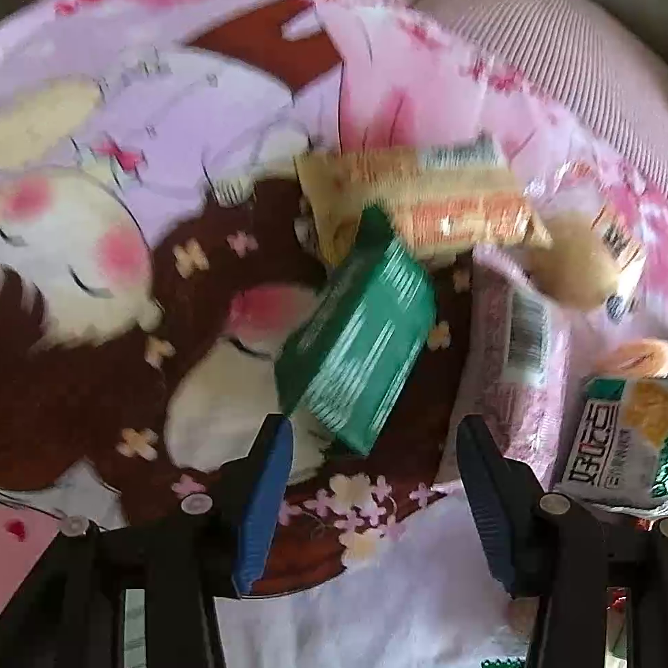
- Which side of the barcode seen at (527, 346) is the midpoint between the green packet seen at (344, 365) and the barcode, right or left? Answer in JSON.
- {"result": "left"}
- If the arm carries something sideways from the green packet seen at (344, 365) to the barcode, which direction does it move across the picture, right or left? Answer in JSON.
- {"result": "right"}
